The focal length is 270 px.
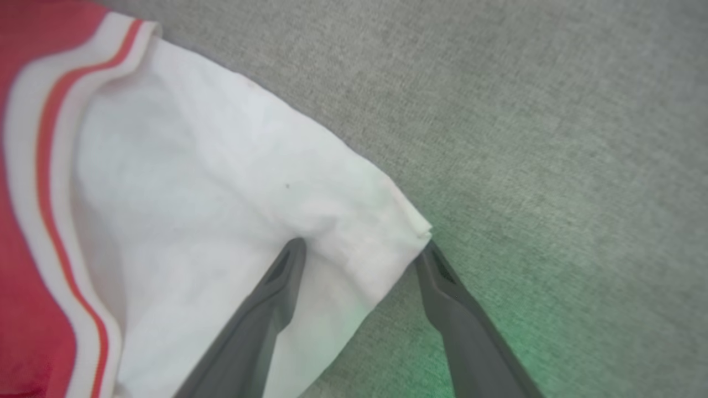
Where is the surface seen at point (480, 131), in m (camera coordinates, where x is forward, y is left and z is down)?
(0.104, -0.050, -0.026)

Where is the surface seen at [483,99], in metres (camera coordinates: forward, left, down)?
(0.106, -0.051, -0.039)

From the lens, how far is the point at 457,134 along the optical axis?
103mm

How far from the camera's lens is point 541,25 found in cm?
10.4

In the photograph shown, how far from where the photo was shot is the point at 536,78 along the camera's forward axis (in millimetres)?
105

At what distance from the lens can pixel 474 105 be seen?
105 millimetres

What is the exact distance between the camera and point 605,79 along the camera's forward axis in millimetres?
101

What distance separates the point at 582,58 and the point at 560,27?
15 mm

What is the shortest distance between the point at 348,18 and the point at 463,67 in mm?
50

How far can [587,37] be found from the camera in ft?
0.337

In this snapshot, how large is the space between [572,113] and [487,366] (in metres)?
0.099

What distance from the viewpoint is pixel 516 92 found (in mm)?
106

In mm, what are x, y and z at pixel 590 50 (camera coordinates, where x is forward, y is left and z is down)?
(103, -94, -59)

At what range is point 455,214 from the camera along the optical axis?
0.317ft

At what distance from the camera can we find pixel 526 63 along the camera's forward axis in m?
0.106
